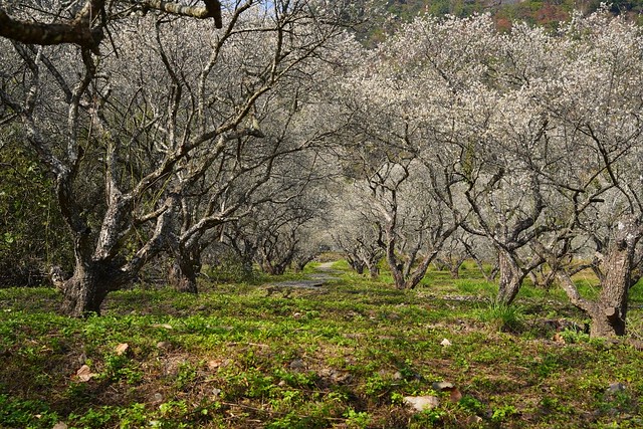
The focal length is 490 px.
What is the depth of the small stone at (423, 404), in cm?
498.0
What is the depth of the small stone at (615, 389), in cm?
587.1
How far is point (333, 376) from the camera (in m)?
5.52
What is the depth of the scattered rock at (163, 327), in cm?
726.2
